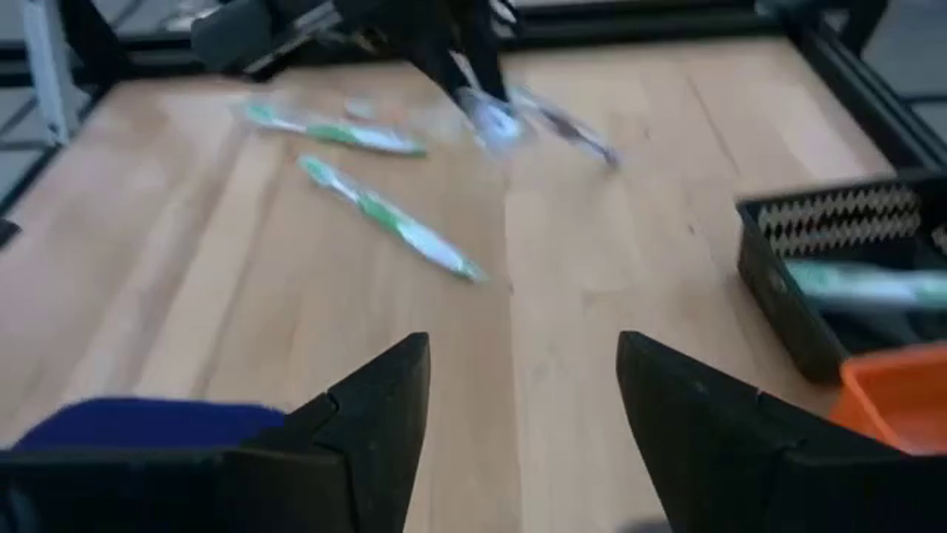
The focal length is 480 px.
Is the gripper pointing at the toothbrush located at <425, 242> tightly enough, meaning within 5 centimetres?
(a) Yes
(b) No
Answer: b
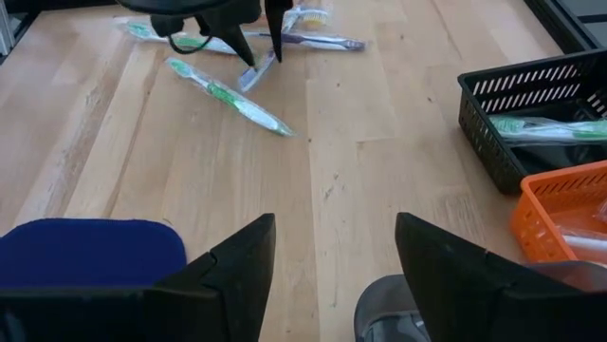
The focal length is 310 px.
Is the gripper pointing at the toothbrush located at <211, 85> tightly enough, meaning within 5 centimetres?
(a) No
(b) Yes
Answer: a
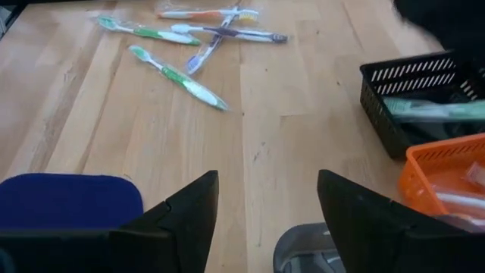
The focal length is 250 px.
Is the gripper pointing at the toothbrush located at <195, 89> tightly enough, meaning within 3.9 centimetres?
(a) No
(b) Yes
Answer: a
